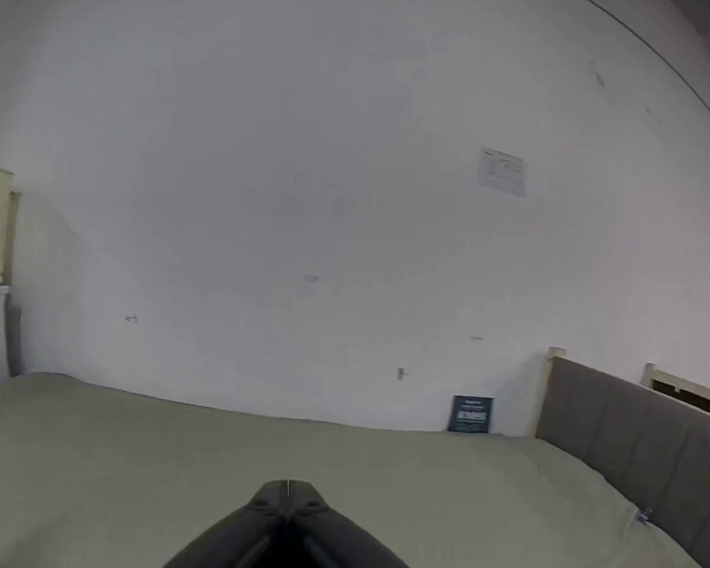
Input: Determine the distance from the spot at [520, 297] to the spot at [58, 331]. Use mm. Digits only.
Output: 1856
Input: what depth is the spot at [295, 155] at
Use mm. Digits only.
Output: 1094
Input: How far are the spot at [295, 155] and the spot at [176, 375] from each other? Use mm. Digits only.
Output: 889
